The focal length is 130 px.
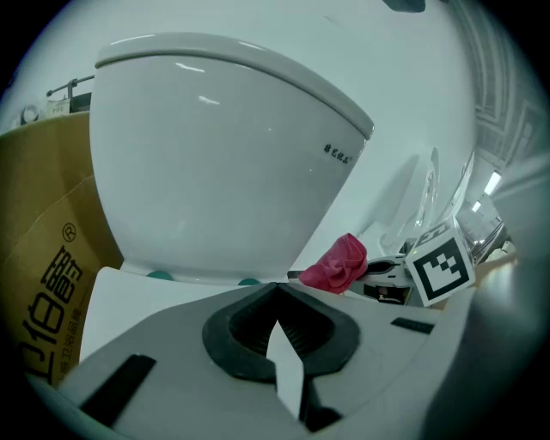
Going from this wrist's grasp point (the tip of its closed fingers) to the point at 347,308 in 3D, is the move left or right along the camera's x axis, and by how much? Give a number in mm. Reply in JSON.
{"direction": "right", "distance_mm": 33}

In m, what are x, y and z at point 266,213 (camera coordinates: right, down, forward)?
(-0.011, -0.007, 0.168)

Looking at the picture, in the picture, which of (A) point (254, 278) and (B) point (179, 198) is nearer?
(B) point (179, 198)

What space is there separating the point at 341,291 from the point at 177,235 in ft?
0.836

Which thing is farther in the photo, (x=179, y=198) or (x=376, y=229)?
(x=376, y=229)

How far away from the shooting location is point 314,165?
14.2 centimetres

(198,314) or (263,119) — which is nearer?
(198,314)

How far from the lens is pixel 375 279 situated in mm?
140

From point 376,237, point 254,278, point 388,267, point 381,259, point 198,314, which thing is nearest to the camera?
point 198,314

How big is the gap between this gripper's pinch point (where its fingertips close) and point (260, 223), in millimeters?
86

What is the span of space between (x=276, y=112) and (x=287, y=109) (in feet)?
0.037

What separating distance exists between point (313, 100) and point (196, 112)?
10.9cm

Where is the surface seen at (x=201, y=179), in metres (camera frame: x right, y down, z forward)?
(-0.077, -0.042, 0.122)

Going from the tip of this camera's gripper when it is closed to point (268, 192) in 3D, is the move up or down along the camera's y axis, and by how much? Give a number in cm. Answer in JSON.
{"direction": "up", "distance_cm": 8.4}

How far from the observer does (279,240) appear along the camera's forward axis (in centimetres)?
20.6

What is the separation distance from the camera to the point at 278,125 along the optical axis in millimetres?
108

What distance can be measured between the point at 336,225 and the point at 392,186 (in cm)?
35.9

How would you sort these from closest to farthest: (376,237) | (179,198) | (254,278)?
(179,198) → (254,278) → (376,237)

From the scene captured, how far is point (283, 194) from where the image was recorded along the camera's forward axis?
0.516 feet

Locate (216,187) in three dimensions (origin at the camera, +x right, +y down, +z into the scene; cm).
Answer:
(-6.4, -3.4, 13.2)

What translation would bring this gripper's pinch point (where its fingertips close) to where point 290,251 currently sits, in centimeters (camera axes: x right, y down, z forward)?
(1.9, 0.6, 12.2)

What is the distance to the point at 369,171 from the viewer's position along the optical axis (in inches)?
16.16

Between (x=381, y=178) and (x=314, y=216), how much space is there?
1.617ft

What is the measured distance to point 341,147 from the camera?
0.443ft

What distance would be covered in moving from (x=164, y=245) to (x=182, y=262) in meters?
0.045

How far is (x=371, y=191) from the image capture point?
1.550ft

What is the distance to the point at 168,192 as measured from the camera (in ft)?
0.392
